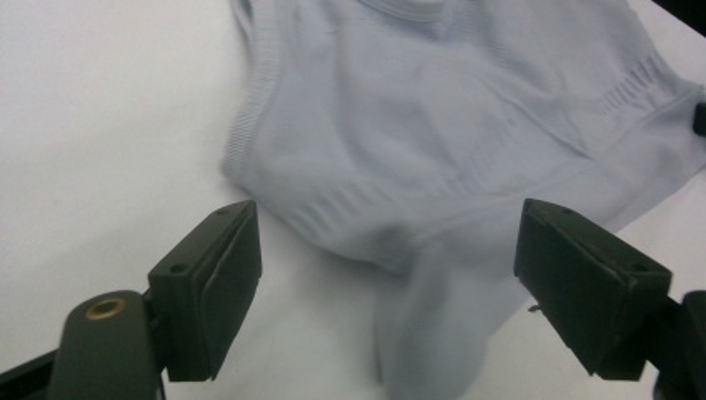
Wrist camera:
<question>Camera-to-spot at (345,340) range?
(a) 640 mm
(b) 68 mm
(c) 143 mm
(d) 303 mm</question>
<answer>(c)</answer>
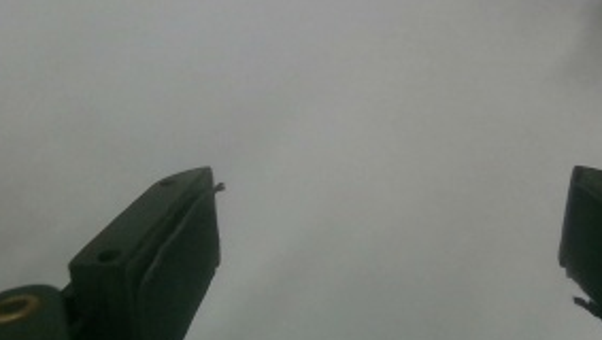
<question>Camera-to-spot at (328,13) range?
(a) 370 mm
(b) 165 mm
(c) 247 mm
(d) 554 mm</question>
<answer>(c)</answer>
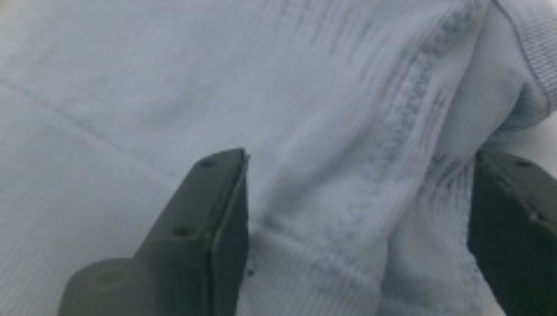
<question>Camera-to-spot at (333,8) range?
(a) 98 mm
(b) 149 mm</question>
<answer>(b)</answer>
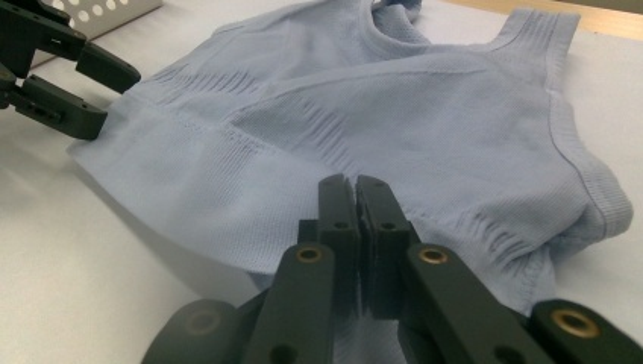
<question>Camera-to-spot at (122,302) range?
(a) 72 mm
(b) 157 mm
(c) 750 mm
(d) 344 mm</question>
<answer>(b)</answer>
